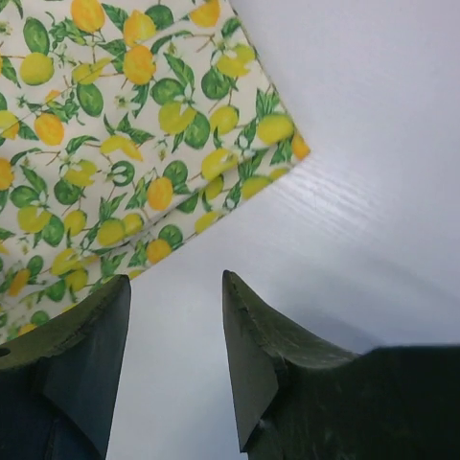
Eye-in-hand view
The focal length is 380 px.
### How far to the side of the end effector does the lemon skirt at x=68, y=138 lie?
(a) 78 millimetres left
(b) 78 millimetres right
(a)

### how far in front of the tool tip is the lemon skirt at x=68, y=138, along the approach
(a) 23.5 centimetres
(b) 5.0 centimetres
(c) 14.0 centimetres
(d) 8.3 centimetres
(c)

